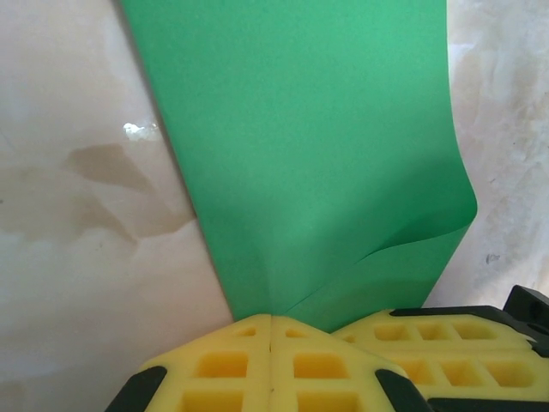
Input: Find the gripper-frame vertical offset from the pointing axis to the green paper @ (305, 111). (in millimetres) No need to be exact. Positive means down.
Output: -57
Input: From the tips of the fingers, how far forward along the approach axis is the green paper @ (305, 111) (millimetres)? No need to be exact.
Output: 19
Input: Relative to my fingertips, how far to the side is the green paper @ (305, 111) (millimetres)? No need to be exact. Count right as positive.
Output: +8
